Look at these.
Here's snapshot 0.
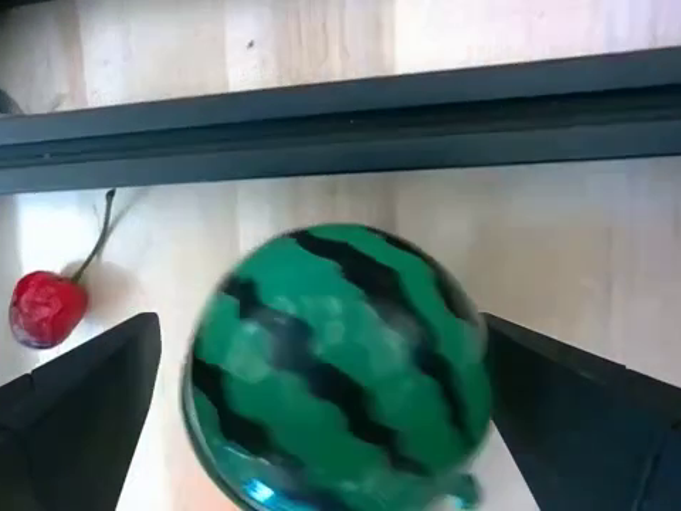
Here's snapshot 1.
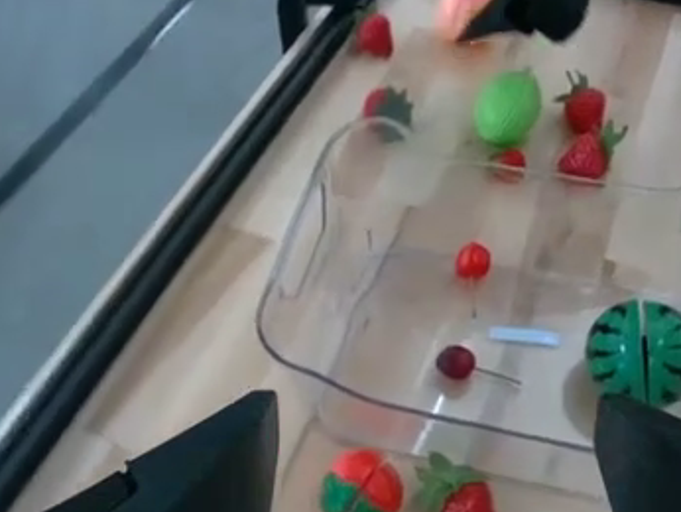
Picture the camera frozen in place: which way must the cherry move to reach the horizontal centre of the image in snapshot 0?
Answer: right
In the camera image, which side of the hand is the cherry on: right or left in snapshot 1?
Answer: right
